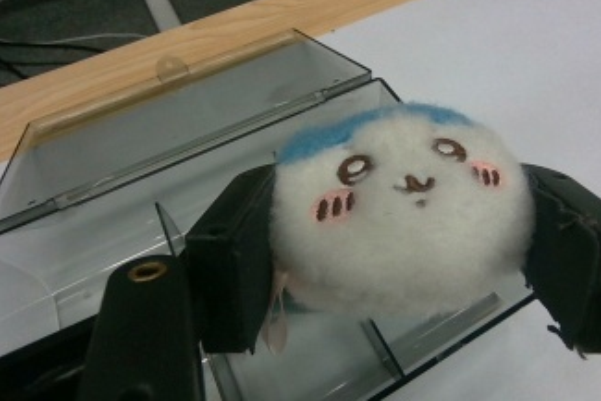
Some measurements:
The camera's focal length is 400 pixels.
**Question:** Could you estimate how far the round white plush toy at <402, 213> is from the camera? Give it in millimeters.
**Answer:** 70 millimeters

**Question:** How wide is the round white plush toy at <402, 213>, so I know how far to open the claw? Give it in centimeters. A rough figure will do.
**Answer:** 5 centimeters

